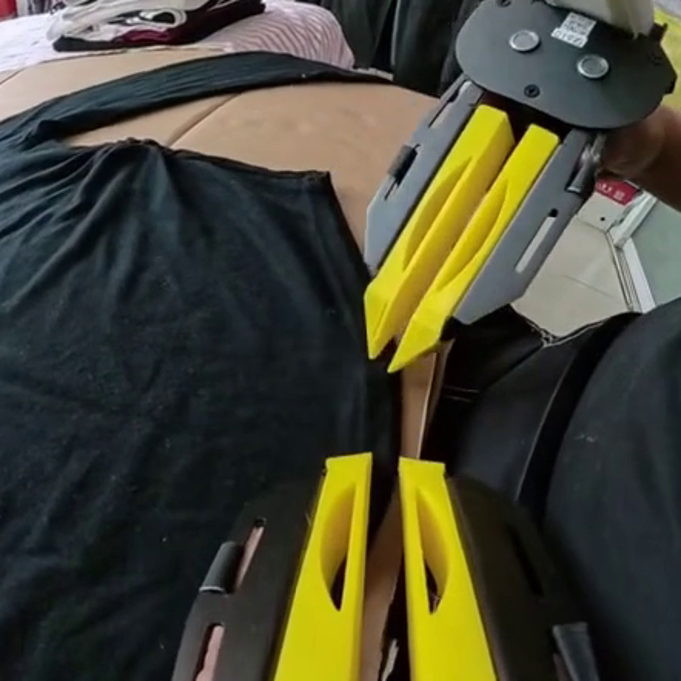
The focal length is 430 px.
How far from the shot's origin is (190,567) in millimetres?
194

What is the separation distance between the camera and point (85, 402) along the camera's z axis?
0.243 metres

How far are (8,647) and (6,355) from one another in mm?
189

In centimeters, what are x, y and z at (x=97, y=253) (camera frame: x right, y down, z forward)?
(-19.0, -7.8, 32.1)

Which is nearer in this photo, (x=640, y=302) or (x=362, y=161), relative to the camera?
(x=362, y=161)

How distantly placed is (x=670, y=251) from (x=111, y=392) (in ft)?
7.114

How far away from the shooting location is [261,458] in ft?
0.781

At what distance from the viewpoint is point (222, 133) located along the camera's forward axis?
0.470 meters

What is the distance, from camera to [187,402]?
0.253 metres

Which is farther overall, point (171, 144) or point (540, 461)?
point (171, 144)

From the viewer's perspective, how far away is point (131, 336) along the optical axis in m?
0.277

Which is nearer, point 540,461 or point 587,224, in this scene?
point 540,461

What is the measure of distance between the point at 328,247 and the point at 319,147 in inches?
7.45

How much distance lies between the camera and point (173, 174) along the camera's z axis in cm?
38.2

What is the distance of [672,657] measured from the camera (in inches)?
3.59

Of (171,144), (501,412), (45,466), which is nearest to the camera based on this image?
(45,466)

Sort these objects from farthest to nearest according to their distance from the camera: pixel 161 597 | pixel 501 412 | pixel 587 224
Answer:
pixel 587 224 > pixel 501 412 > pixel 161 597

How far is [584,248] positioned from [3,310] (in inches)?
92.84

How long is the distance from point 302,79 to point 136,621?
2.271 feet

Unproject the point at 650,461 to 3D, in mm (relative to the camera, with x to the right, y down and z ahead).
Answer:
(124, 41, 141)

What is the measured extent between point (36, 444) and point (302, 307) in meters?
0.195

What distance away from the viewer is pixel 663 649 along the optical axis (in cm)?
9.5

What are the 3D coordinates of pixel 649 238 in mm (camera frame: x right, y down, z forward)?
(1483, -598, 1837)
